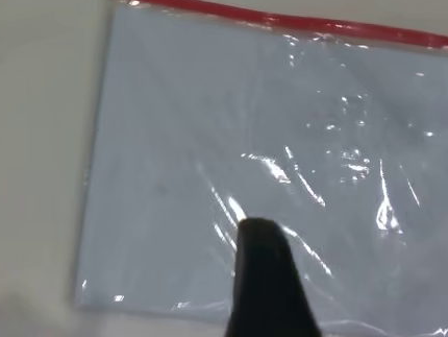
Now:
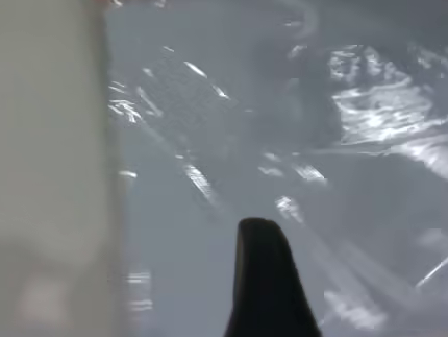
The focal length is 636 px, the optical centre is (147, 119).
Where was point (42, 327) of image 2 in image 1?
[77, 256]
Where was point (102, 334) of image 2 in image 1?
[126, 264]
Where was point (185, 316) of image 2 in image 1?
[195, 254]
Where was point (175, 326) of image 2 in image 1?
[186, 261]
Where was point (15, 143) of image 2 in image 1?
[58, 111]
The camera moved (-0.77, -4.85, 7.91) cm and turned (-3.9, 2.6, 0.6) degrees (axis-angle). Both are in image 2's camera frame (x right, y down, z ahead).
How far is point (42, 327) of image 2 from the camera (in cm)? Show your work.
In image 1: (77, 256)
Lens distortion: small
Without the rotation = (77, 256) rotated by (3.9, -2.6, -0.6) degrees = (50, 213)
Shift in y = 213 - 327 = -114 px
Pixels from centre = 213 - 119 = 94 px
Depth = (focal length · move down - pixels from centre · move ahead) / shift = (636 · (-4.85) - 94 · 7.91) / (-114) = (-3084.6 - 743.54) / (-114) = -3828.14 / (-114) = 33.6 cm
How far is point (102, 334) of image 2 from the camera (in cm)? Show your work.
In image 1: (126, 264)
Lens distortion: small
Without the rotation = (126, 264) rotated by (3.9, -2.6, -0.6) degrees = (99, 220)
Shift in y = 220 - 334 = -114 px
Pixels from centre = 220 - 119 = 101 px
Depth = (focal length · move down - pixels from centre · move ahead) / shift = (636 · (-4.85) - 101 · 7.91) / (-114) = (-3084.6 - 798.91) / (-114) = -3883.51 / (-114) = 34.1 cm
